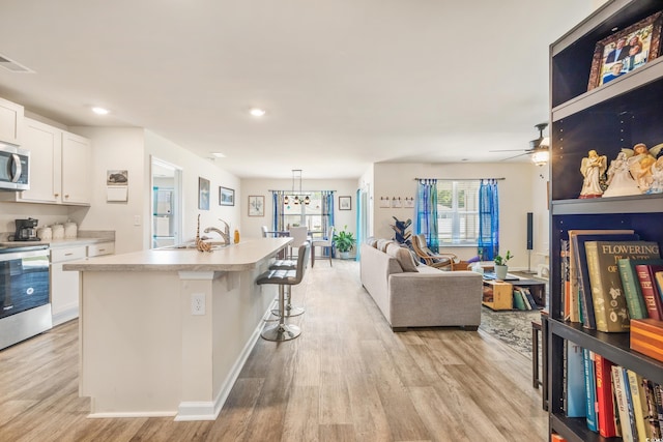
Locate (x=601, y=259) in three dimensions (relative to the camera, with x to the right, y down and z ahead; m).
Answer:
(0.82, 0.12, 0.95)

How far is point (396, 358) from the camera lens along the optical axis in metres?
2.69

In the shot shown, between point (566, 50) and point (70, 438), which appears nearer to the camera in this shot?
point (566, 50)

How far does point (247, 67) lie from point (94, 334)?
2.18 meters

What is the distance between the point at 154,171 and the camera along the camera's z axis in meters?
5.15

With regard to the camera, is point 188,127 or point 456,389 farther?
point 188,127

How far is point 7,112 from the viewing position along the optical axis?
9.77ft

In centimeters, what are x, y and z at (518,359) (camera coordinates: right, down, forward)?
(159, 118, 266)

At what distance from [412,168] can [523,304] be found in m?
3.61

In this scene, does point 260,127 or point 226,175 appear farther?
point 226,175

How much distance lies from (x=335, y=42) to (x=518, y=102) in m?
2.26

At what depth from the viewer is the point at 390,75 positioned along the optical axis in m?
2.67

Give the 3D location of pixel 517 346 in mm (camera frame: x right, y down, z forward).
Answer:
(1745, 1177, 2936)

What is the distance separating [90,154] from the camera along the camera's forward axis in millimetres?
4113

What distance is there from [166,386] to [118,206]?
3.09 m

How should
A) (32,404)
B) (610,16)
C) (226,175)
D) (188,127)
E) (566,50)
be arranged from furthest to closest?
(226,175) → (188,127) → (32,404) → (566,50) → (610,16)

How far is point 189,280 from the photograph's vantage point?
1.87 metres

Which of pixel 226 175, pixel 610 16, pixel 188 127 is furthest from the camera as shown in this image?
pixel 226 175

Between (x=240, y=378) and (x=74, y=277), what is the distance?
2.65 meters

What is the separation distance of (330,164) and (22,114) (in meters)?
4.77

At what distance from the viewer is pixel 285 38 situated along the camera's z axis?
2.14 metres

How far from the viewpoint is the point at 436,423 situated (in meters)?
1.84

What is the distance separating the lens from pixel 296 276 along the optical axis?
2.84m
